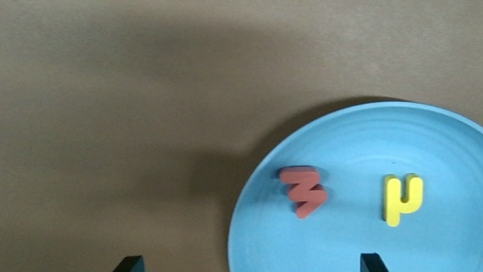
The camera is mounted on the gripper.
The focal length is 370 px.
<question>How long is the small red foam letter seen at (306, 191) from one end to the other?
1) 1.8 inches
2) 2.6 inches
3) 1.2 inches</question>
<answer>3</answer>
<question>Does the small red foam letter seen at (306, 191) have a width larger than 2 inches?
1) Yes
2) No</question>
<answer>2</answer>
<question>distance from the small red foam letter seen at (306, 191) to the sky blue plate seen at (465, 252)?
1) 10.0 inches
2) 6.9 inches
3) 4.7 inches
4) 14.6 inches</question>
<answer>3</answer>
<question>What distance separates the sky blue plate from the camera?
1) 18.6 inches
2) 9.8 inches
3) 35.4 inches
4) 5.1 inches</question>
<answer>2</answer>
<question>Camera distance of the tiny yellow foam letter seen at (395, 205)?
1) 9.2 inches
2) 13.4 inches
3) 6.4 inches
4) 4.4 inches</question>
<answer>1</answer>
